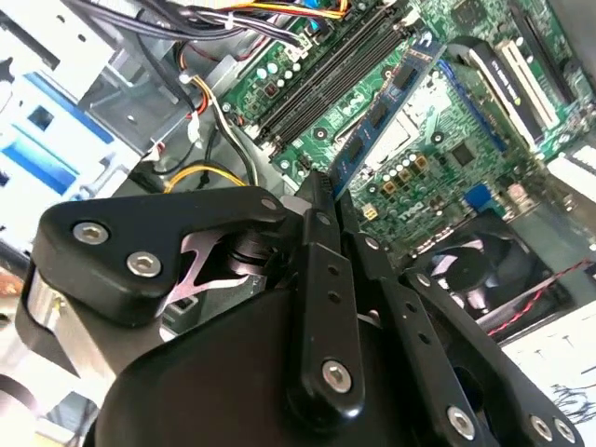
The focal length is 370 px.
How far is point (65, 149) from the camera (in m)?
0.175
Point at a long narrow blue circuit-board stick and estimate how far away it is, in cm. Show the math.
Position in the image: (425, 51)
Endpoints: (331, 183), (433, 39)
Apparent size = sqrt((433 - 331)**2 + (183 - 39)**2) = 176 px
True size ~ 6.8 cm
Distance from the camera = focal length * true size / apparent size = 370 * 6.8 / 176 = 14.3 cm
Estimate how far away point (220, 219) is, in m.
0.099
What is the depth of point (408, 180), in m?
0.352
